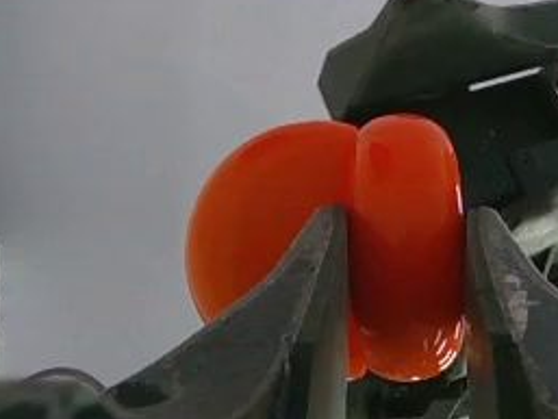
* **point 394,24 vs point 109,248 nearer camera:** point 394,24
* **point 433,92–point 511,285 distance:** 17 centimeters
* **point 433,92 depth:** 27 centimeters
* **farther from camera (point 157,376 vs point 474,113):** point 474,113
